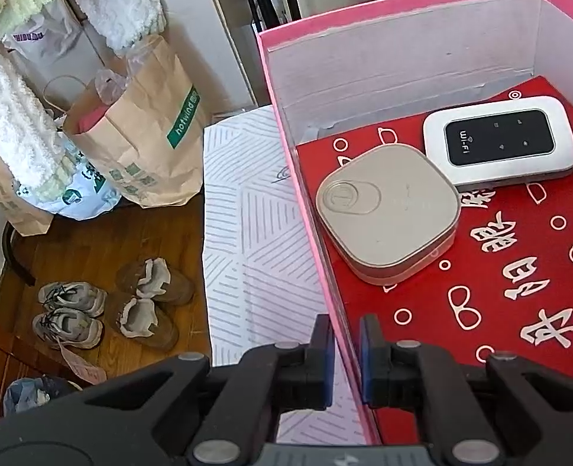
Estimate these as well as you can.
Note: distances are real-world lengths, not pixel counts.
Quick check: how far is pixel (x=527, y=414) from pixel (x=236, y=303)? Roughly is fine. Answer: 0.20 m
Give me the depth of pixel (x=123, y=403). Roughly is fine. Answer: 0.08 m
Is there a wooden floor in view? (yes/no) Answer: yes
Where in the image do you see a pink box, and how far from the camera (in m)? Answer: (x=397, y=13), 0.25 m
